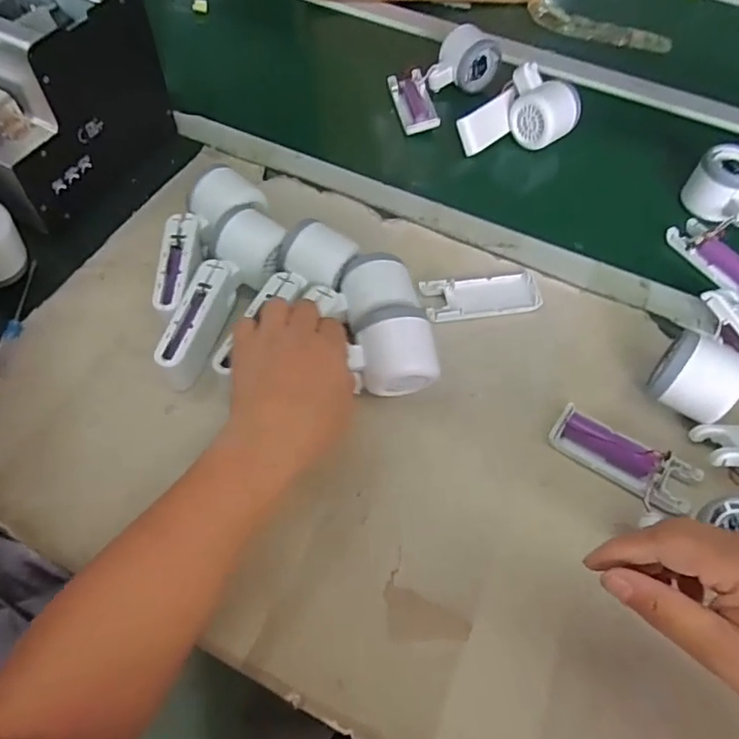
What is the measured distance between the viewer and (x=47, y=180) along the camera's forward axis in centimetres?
48.3

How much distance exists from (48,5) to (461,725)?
638 mm

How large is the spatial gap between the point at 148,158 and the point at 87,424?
29.2cm

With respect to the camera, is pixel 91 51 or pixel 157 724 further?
pixel 157 724

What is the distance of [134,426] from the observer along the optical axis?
41.3cm

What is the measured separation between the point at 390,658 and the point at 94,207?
47.5cm

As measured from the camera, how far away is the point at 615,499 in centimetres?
39.1

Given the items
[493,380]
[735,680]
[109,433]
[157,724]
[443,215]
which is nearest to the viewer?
[735,680]

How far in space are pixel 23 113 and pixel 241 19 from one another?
0.73 meters

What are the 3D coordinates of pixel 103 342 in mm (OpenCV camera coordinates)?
(-218, -21, 454)

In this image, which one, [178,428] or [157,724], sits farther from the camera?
[157,724]

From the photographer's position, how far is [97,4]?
1.510 feet

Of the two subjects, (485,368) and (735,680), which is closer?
(735,680)

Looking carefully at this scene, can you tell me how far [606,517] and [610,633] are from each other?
78 mm

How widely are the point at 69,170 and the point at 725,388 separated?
22.32 inches

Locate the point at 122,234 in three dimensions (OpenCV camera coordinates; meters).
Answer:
(-0.231, -0.125, 0.524)

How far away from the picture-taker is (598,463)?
0.41 metres

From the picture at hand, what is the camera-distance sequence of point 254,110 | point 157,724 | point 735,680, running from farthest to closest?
1. point 254,110
2. point 157,724
3. point 735,680

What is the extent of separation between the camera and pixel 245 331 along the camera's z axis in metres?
0.37

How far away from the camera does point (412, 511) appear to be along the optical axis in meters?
0.39

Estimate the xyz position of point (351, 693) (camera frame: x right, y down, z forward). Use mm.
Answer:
(-11, 195, 324)

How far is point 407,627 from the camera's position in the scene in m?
0.35

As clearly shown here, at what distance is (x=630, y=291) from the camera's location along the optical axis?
517 millimetres
